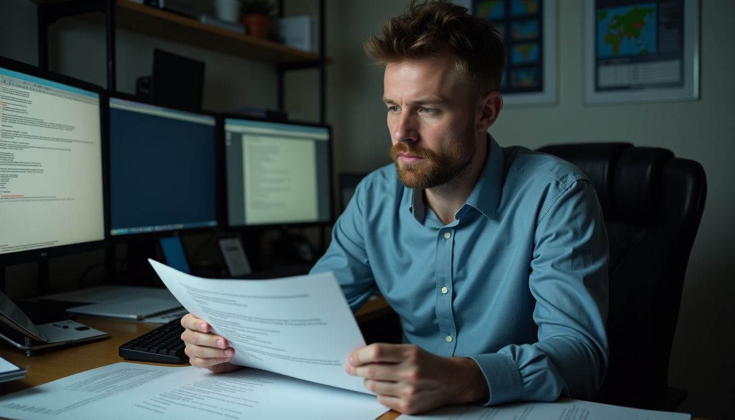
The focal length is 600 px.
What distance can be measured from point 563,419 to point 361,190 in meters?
0.77

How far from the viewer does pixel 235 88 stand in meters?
2.30

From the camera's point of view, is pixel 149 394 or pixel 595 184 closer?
pixel 149 394

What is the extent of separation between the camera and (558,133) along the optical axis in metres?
2.26

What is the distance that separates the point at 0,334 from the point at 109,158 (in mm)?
508

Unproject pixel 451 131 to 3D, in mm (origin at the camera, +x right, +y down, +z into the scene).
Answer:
(165, -154, 1169)

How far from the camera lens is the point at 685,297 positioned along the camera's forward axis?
207 cm

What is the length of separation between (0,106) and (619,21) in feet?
6.38

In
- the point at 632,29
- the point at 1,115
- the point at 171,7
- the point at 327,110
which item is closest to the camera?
the point at 1,115

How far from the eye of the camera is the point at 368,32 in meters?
2.56

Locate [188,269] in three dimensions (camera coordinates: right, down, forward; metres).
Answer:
(-0.48, 0.16, 1.60)

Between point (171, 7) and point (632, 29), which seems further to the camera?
point (632, 29)

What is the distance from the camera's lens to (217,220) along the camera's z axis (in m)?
1.79

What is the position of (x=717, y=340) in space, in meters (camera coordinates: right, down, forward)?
(1.19, 0.44, 2.03)

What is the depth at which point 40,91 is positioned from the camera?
1147 mm

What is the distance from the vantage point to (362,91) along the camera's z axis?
265 centimetres

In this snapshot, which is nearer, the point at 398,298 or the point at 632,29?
the point at 398,298

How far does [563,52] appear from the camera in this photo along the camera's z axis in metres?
2.23

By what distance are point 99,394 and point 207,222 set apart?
97 cm

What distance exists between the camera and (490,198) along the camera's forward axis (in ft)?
3.88

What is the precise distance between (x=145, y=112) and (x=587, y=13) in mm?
1577

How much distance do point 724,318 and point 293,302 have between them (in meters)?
1.86

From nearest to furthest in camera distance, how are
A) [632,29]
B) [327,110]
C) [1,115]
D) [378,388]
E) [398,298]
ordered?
[378,388]
[1,115]
[398,298]
[632,29]
[327,110]
